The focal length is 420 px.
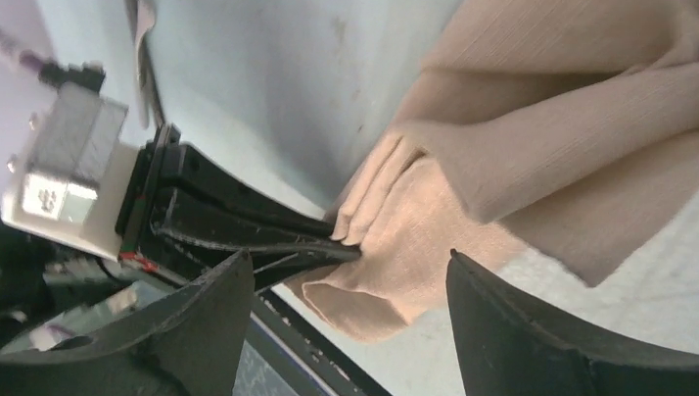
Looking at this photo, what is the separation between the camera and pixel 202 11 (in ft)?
0.955

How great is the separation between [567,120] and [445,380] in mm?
219

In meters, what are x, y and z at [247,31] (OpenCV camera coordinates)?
(-0.064, -0.104, 0.267)

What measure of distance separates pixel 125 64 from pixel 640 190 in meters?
0.446

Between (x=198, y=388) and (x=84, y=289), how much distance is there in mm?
201

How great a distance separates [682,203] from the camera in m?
0.110

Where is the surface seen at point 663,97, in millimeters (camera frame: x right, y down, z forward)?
(82, -26, 109)

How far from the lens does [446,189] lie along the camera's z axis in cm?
19.2

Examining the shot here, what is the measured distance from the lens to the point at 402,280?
23.6 centimetres

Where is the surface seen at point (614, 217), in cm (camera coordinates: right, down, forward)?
(7.4, 0.5, 11.6)

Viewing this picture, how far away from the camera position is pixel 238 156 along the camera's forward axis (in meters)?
0.344

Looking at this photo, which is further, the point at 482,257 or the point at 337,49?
the point at 337,49

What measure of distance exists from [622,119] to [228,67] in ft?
0.832

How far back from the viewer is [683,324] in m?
0.159

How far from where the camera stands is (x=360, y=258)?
10.33 inches

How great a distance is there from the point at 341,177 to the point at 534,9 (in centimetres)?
15.1

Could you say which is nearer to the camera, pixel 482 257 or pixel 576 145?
pixel 576 145

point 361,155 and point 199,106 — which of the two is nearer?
point 361,155

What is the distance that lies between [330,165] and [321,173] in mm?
13

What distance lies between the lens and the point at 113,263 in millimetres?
229

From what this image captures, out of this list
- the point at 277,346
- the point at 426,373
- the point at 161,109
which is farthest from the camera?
the point at 277,346

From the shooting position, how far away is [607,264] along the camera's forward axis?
0.115 metres

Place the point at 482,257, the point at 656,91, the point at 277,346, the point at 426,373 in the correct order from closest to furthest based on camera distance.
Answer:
the point at 656,91 → the point at 482,257 → the point at 426,373 → the point at 277,346
